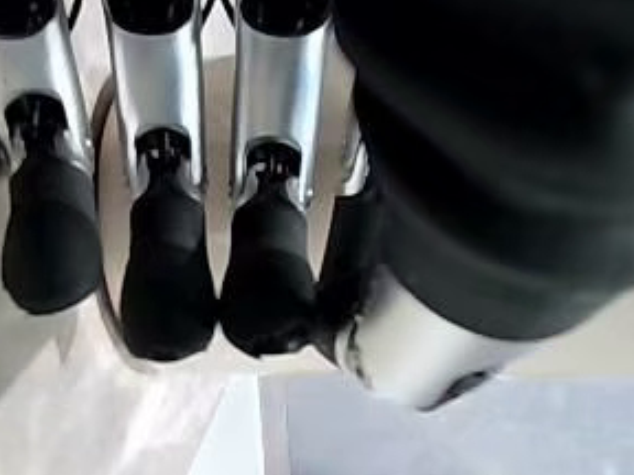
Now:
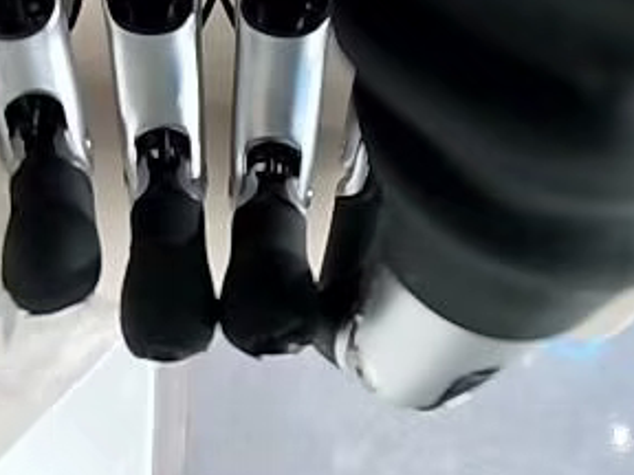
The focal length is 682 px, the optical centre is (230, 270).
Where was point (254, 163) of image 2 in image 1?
moved
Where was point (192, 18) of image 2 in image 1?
on the gripper
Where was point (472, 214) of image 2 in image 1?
on the gripper
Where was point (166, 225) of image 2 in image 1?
on the gripper
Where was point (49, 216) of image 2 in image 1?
on the gripper
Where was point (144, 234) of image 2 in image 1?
on the gripper
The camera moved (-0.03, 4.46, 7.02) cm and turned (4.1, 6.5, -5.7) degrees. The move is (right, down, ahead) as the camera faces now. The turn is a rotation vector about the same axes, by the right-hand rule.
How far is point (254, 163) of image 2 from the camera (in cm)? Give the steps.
Match in image 1: it moved, so can't triangulate
Estimated depth ~ 14.3 cm
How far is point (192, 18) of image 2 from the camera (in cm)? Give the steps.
Match in image 1: it moves with the camera, so can't triangulate
Estimated depth ~ 12.7 cm
